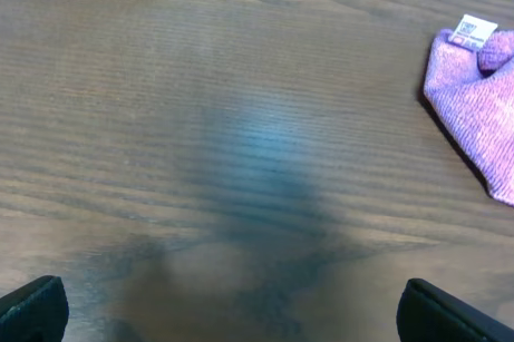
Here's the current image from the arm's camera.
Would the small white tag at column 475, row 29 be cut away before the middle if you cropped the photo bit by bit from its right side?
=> Yes
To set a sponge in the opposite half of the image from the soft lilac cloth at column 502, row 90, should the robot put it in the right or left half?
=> Left
